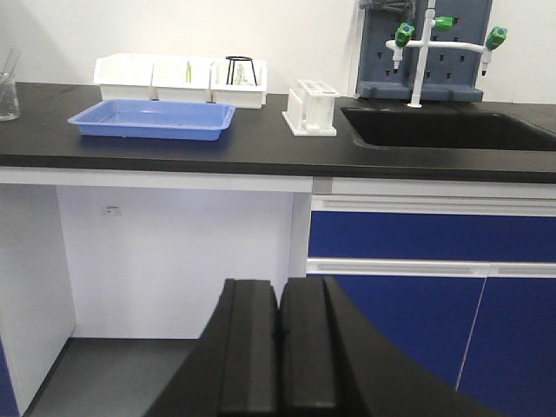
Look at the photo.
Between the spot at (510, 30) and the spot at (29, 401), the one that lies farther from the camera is the spot at (510, 30).
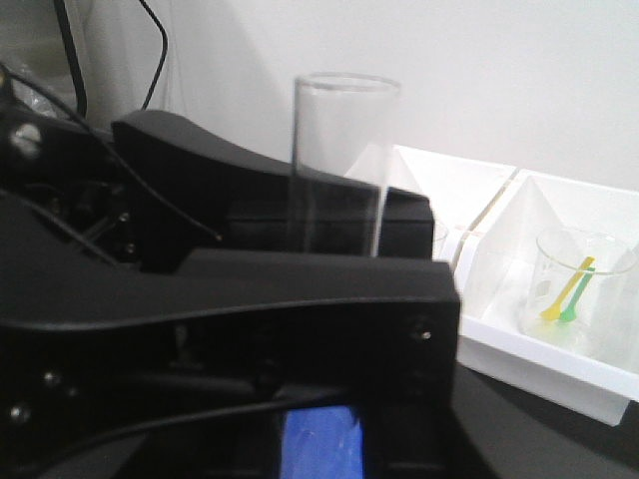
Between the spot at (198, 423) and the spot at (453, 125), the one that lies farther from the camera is the spot at (453, 125).
